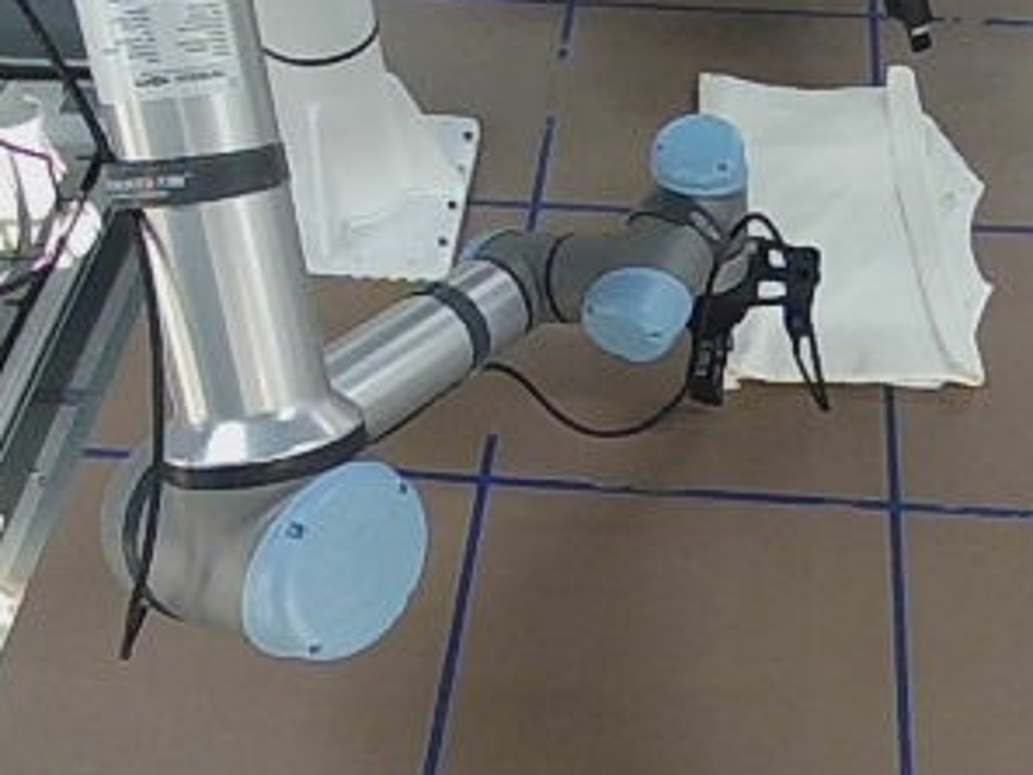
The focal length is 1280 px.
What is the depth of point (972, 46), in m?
1.654
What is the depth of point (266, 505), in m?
0.689
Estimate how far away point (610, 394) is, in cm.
131.0
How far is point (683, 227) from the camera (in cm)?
99.8
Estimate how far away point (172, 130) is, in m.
0.634
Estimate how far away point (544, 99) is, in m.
1.584
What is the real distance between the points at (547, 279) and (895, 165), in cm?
63.5
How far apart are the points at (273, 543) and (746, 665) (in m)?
0.545
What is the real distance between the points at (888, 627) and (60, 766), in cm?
72.1
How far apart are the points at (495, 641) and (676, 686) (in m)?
0.168
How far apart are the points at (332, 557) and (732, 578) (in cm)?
54.5
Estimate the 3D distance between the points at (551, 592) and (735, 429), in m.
0.261
